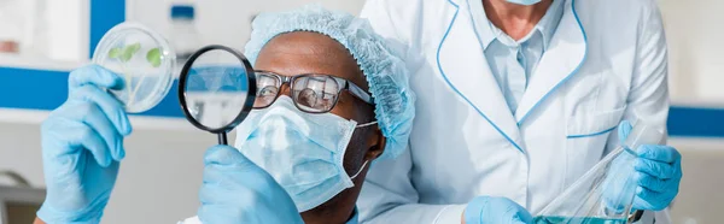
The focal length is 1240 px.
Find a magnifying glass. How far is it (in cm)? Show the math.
Position in the image: (217, 89)
Opposite edges: (219, 46), (219, 142)
Size in pixels = 142 - 46 = 96 px
True size ≈ 9.5 cm
Distance from the camera = focal length × true size / size in pixels = 1240 × 9.5 / 96 = 122.7 cm
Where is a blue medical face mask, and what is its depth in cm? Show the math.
Position in the image: (299, 151)
Opposite edges: (246, 118), (354, 184)
Size in pixels = √((354 - 246)² + (184 - 118)²) = 127 px
True size ≈ 13.9 cm
Distance from the camera = focal length × true size / size in pixels = 1240 × 13.9 / 127 = 135.7 cm
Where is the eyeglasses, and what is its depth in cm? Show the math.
Position in the image: (305, 90)
Opposite edges: (257, 88), (371, 96)
Size in pixels = √((371 - 257)² + (96 - 88)²) = 114 px
True size ≈ 12.8 cm
Distance from the camera = focal length × true size / size in pixels = 1240 × 12.8 / 114 = 139.2 cm
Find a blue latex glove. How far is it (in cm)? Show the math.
Position in the image: (654, 174)
Opposite edges: (626, 121), (664, 207)
Size in pixels = √((664 - 626)² + (207 - 121)²) = 94 px
True size ≈ 10.7 cm
Distance from the camera = focal length × true size / size in pixels = 1240 × 10.7 / 94 = 141.1 cm
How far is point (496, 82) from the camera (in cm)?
150.3
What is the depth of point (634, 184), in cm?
136.9
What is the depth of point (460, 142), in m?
1.512
